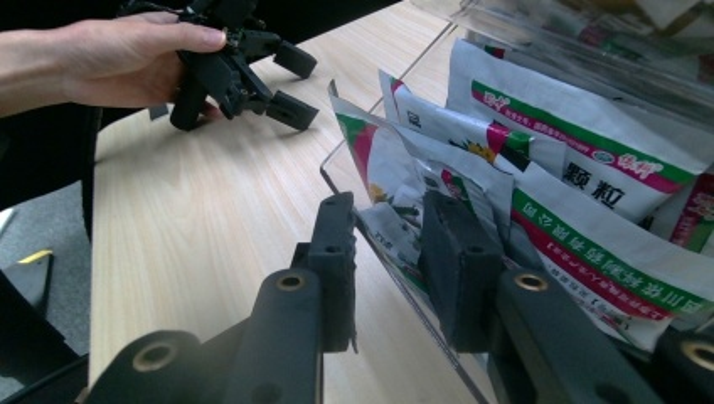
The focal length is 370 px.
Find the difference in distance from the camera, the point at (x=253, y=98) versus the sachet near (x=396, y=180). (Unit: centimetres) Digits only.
15.2

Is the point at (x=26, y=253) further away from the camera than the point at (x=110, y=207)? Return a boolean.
True

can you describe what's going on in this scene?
a black two-jaw gripper is reaching over a light wooden table toward a clear plastic container of white packets with green and magenta stripes and chinese text. at the top left, a person's hand is holding another black mechanical device. part of a grey floor shows at the left edge.

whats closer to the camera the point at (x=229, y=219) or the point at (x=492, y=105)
point at (x=492, y=105)

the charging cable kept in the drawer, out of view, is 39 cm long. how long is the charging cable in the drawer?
39 cm

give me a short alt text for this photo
robot gripper reaching toward packets on a table

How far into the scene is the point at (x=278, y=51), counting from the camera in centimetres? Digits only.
37.1

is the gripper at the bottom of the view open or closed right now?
it's open, with a clear gap between its two jaws.

